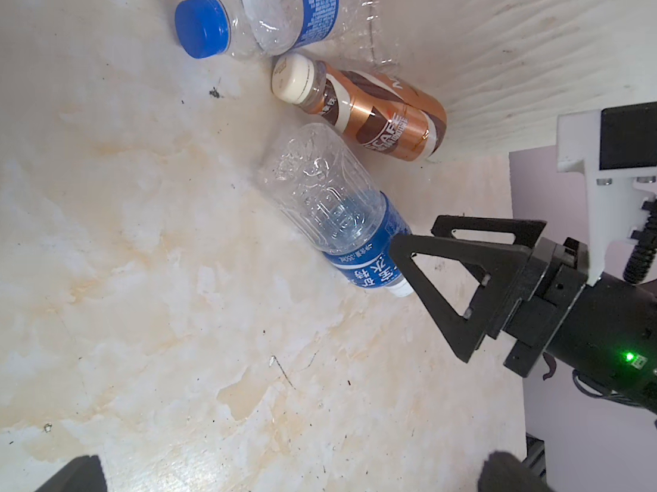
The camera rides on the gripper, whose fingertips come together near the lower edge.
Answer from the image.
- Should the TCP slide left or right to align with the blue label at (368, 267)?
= right
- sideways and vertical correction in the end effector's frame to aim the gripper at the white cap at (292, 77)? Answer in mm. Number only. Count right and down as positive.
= 6, -64
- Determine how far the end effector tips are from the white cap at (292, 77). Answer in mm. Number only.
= 254
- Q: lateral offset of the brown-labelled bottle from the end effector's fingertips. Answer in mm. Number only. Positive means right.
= 84
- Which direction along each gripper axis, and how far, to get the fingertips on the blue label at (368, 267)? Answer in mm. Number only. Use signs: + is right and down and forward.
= 65, 62, 211
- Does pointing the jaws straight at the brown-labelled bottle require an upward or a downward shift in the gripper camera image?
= up
